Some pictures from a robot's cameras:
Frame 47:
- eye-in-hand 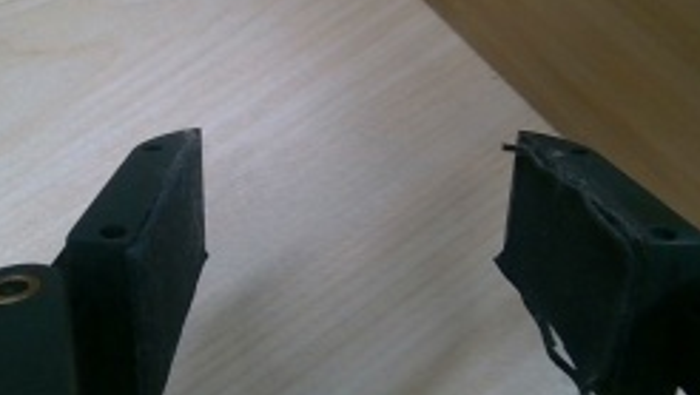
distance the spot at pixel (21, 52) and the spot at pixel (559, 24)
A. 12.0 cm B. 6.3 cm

A

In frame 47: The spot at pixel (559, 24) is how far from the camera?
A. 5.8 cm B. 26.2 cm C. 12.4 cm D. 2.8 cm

C

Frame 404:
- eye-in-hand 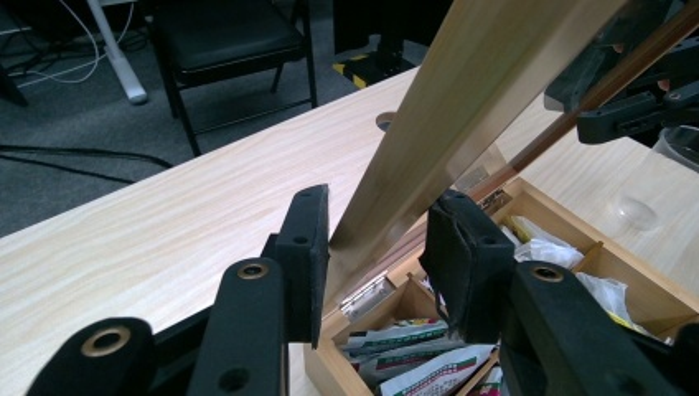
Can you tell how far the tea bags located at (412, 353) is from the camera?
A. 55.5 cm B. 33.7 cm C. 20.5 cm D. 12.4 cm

C

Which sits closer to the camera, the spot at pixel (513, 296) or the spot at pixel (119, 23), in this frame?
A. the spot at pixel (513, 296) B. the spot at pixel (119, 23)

A

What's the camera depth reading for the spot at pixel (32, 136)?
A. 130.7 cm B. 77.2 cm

A

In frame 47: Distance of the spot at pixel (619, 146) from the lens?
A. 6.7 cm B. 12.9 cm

B

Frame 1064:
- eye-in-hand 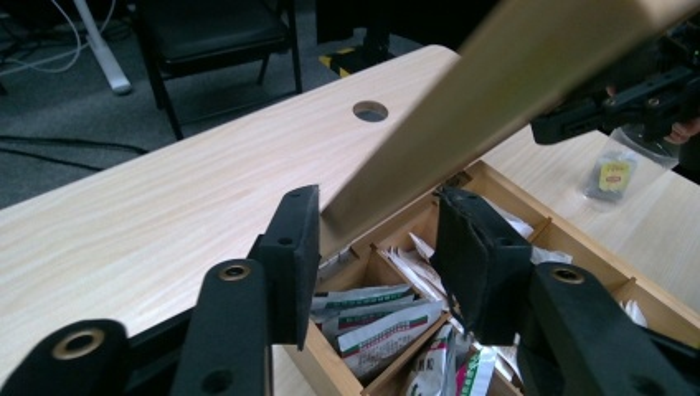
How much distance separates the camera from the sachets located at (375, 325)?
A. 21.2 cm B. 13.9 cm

A

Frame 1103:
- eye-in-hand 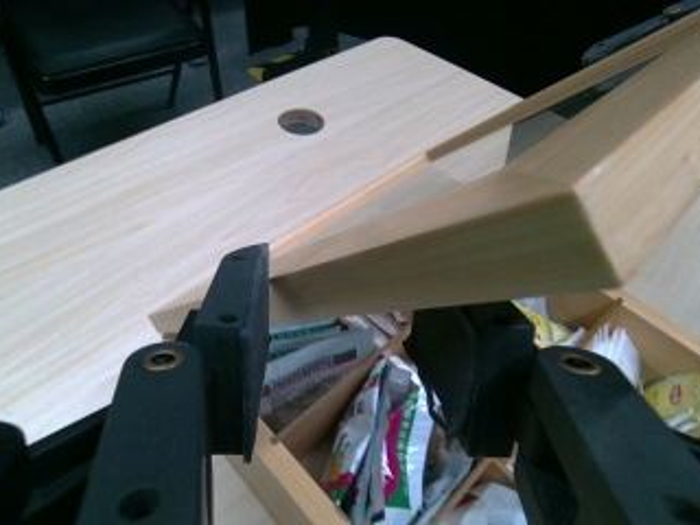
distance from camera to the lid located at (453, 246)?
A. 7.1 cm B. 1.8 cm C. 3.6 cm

A

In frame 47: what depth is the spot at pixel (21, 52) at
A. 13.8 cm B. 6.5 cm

A

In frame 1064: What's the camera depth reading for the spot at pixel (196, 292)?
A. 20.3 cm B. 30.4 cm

B

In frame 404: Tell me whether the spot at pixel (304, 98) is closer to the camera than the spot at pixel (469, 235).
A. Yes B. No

B

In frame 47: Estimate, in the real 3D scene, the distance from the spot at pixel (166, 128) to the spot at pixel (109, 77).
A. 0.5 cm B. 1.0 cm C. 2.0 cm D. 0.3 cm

C

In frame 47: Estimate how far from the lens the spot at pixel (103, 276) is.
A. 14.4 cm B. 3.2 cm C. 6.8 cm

C

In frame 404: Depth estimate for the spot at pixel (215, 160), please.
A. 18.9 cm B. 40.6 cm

B

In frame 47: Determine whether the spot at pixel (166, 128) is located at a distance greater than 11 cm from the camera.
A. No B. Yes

B

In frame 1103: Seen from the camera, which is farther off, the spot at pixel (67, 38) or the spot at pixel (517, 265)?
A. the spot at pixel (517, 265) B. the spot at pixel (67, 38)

B

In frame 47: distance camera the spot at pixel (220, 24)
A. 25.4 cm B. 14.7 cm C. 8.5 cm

B

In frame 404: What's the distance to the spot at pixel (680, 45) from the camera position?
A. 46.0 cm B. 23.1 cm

B

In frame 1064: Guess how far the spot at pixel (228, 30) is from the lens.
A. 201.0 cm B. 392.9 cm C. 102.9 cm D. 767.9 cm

C

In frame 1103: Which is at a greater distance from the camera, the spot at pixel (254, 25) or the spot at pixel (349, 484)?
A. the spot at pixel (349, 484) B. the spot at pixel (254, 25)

B

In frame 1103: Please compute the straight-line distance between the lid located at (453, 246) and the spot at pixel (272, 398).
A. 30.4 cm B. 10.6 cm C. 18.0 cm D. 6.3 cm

C

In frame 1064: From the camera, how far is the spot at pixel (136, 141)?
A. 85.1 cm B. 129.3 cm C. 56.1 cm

B

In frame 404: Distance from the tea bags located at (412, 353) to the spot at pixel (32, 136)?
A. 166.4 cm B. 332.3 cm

A

